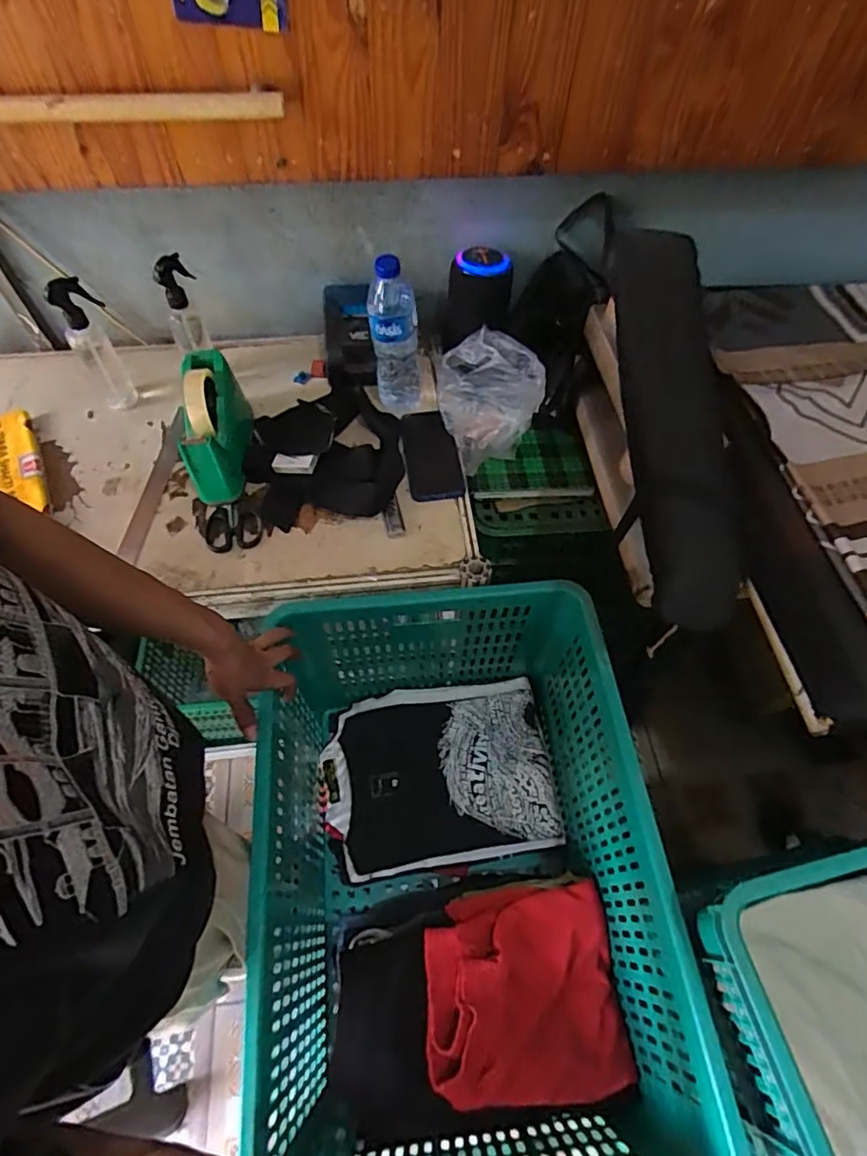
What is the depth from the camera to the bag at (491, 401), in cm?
84.8
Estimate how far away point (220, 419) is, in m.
0.767
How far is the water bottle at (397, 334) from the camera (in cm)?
80.7
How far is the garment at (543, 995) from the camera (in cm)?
67.3
